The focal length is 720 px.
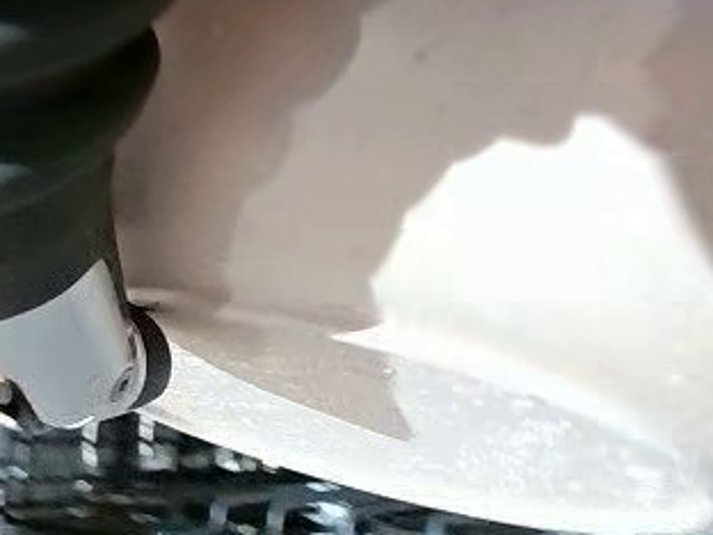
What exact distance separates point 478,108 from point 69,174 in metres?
0.05

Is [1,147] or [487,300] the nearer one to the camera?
[1,147]

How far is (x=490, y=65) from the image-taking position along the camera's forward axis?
0.274ft

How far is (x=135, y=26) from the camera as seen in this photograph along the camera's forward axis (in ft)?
0.20

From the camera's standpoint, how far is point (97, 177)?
7.9 cm

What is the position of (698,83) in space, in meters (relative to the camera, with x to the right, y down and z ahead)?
(0.035, -0.019, 0.081)

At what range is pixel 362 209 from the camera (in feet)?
0.33

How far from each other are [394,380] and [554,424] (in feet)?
0.11

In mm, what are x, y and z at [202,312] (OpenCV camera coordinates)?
(-26, 7, 117)

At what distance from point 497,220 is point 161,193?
5.4 cm

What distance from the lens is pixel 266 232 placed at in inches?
4.46

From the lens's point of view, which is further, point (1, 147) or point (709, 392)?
point (709, 392)

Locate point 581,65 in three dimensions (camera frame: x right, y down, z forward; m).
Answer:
(0.024, -0.022, 0.082)

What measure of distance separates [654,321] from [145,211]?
0.08m

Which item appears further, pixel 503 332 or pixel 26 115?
pixel 503 332

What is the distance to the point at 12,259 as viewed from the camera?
7.6 centimetres

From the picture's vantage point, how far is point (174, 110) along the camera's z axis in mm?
92

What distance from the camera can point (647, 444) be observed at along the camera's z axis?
127 millimetres

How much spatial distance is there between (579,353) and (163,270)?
65 millimetres

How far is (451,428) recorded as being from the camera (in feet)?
0.59
